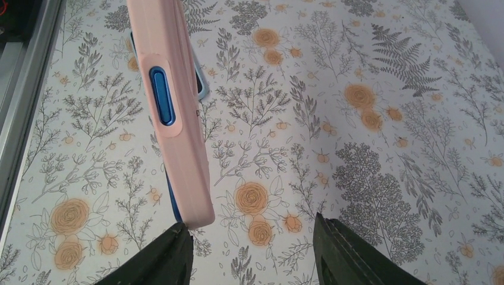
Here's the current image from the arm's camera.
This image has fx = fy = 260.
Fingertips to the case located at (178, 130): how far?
Close to 1.9 in.
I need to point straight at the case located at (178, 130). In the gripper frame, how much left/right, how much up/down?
Move 1.1 in to the left and 1.5 in up.
